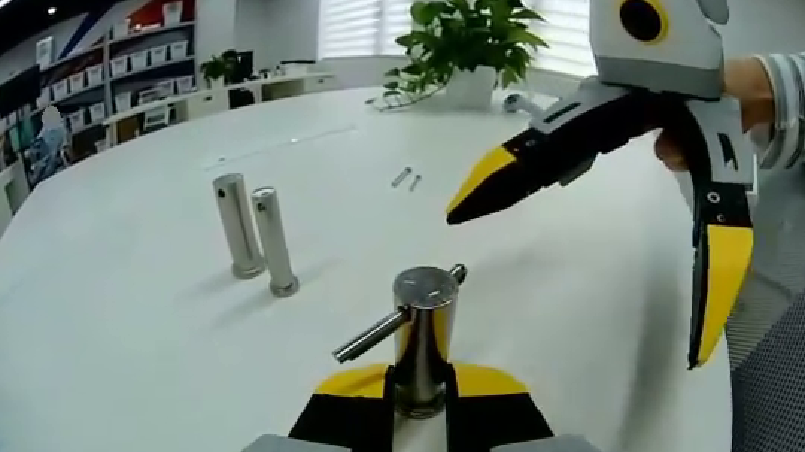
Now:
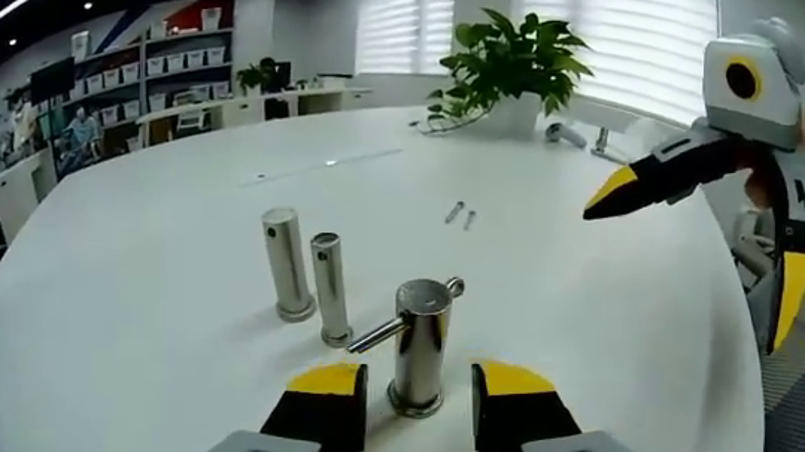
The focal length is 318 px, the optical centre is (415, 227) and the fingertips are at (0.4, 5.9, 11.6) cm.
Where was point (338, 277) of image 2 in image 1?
[277, 224]
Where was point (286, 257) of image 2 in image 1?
[236, 215]
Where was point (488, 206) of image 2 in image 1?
[436, 171]
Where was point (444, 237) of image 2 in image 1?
[391, 200]
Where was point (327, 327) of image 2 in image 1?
[275, 279]
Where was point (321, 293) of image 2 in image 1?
[264, 243]
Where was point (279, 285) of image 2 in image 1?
[232, 245]
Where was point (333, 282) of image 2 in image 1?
[273, 231]
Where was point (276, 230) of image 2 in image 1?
[225, 191]
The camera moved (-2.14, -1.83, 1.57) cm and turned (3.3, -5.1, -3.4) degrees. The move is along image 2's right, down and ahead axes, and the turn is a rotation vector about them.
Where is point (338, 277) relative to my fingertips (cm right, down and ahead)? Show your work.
Same point in image 1: (277, 224)
Lens distortion: small
Corrected for the turn = (277, 224) rotated by (-3.3, 5.1, 3.4) degrees = (309, 235)
Disparity in y = 235 - 277 = -42 px
Pixels from centre = 235 - 227 = 8 px
Depth = (focal length * move down - pixels from centre * move ahead) / disparity = (318 * (-1.83) - 8 * 1.57) / (-42) = (-581.94 - 12.56) / (-42) = -594.5 / (-42) = 14.2 cm
Right of the camera = (x - centre x) * depth / focal length = (338 - 415) * 14.2 / 318 = -3.4 cm
Down from the camera = (y - centre y) * depth / focal length = (277 - 227) * 14.2 / 318 = 2.2 cm
Offset = (right, down, depth) - fingertips = (-3.4, 2.2, 14.2) - (0.4, 5.9, 11.6) = (-3.8, -3.7, 2.6) cm
Between the fingers? no
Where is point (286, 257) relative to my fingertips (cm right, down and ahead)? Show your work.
Same point in image 1: (236, 215)
Lens distortion: too large to triangulate
Depth by eye: about 15.8 cm
Right of the camera: about -6.8 cm
Down from the camera: about 1.6 cm
Offset = (right, down, depth) - fingertips = (-6.8, 1.6, 15.8) - (0.4, 5.9, 11.6) = (-7.2, -4.3, 4.2) cm
Between the fingers? no
